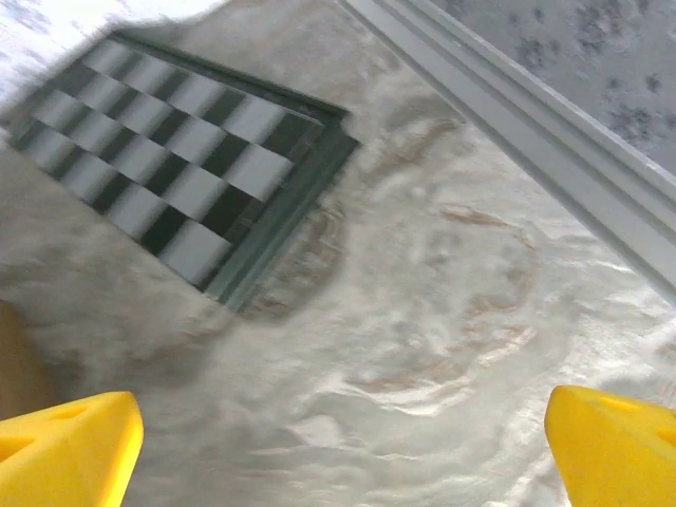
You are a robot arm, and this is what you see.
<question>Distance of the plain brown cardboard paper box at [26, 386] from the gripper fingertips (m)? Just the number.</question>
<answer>0.340</answer>
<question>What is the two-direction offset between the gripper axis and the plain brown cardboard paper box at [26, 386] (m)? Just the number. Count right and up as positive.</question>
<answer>(-0.245, -0.157)</answer>
